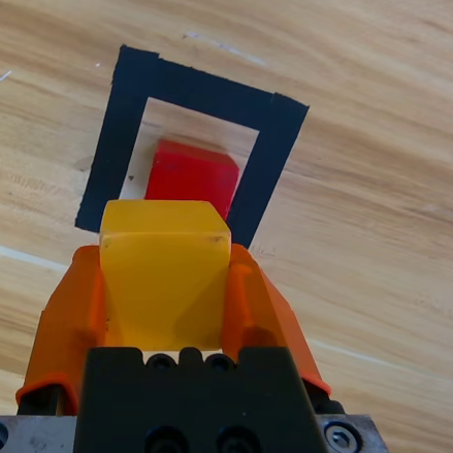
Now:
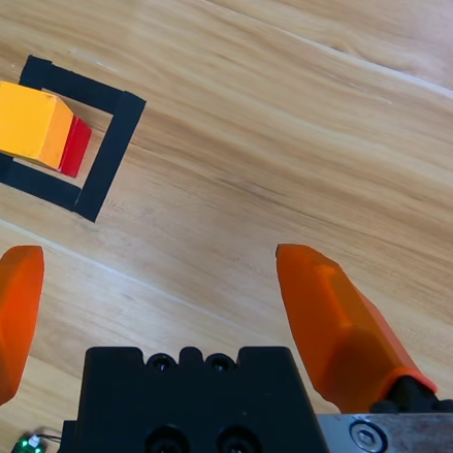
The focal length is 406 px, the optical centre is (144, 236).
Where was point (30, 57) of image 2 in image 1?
[123, 48]
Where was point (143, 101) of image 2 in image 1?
[305, 107]
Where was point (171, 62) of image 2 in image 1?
[349, 41]
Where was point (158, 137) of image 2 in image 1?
[323, 158]
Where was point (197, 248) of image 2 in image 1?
[369, 293]
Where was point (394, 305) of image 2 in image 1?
out of view
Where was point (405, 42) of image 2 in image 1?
out of view
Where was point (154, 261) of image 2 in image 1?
[313, 312]
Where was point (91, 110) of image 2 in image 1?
[225, 127]
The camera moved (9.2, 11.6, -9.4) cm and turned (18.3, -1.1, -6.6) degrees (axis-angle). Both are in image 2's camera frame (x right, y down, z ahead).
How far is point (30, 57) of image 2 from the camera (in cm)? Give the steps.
Match in image 1: (123, 48)
Lens distortion: small
Without the rotation = (123, 48) rotated by (-18.3, 1.1, 6.6) degrees = (145, 189)
Shift in y = 189 − 57 = 132 px
Pixels from centre = 189 − 236 = -47 px
Depth = (focal length × move down − pixels from centre × move ahead) / shift = (406 × 11.6 − (-47) × (-9.4)) / 132 = (4709.6 − 441.8) / 132 = 4267.8 / 132 = 32.3 cm
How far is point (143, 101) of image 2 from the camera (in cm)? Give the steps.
Match in image 1: (305, 107)
Lens distortion: small
Without the rotation = (305, 107) rotated by (-18.3, 1.1, 6.6) degrees = (313, 259)
Shift in x = 313 − 143 = 170 px
Pixels from centre = 313 − 144 = 169 px
Depth = (focal length × move right − pixels from centre × move ahead) / shift = (406 × 9.2 − 169 × (-9.4)) / 170 = (3735.2 − (-1588.6)) / 170 = 5323.8 / 170 = 31.3 cm
